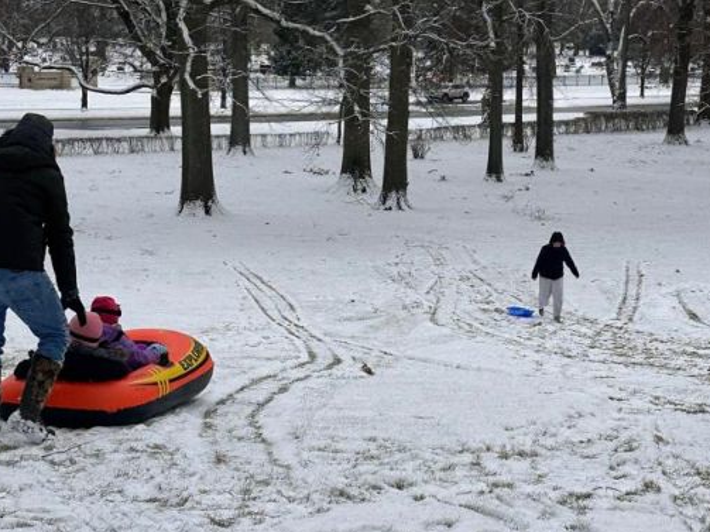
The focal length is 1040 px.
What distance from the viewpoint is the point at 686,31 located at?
37.0m

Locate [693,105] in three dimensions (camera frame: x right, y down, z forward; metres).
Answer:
(14.08, -6.69, 42.75)

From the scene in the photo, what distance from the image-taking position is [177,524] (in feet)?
17.3

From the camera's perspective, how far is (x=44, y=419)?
6849mm

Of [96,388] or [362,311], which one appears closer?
[96,388]

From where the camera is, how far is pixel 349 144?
23.1 m

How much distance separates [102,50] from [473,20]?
14.3 m

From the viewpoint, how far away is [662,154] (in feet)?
114

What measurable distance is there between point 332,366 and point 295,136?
27.5 metres

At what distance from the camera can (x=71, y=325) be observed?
6.96 metres

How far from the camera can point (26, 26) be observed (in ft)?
98.4

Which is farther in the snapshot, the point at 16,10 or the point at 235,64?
the point at 235,64

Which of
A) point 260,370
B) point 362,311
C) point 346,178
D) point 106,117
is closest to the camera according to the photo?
point 260,370

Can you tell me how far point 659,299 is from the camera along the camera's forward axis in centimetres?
1384

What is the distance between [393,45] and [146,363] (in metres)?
11.8

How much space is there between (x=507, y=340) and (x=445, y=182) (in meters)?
15.5

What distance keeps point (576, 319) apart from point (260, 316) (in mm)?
3791

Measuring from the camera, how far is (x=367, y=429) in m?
7.01

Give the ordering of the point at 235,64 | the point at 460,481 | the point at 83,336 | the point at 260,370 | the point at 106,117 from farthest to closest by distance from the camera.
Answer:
the point at 106,117
the point at 235,64
the point at 260,370
the point at 83,336
the point at 460,481

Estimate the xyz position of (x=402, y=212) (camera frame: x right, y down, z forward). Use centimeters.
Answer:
(97, -108, 2098)

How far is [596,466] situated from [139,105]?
55.1 m

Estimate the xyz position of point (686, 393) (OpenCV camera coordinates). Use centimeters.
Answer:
(269, 103, 834)

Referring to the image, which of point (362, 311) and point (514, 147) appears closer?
point (362, 311)
